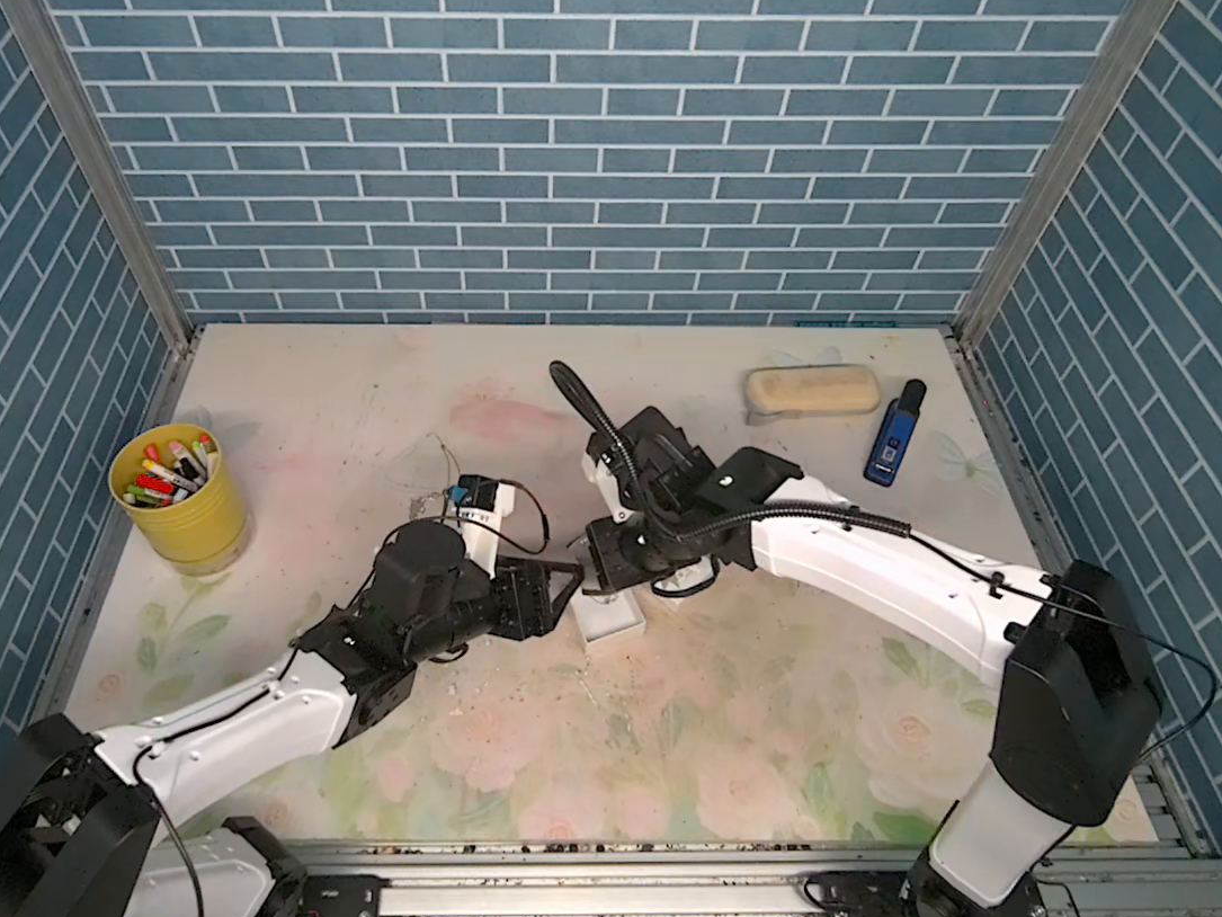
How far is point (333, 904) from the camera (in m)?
0.75
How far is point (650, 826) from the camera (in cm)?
81.2
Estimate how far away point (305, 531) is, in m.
1.02
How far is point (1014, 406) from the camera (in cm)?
118.5
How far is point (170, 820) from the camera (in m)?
0.47
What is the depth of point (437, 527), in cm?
68.0
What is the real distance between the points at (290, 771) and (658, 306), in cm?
79.1
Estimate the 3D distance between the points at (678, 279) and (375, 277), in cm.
44.2
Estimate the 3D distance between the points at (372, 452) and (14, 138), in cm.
52.9
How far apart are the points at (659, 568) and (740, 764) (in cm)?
26.6
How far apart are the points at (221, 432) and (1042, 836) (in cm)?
98.3
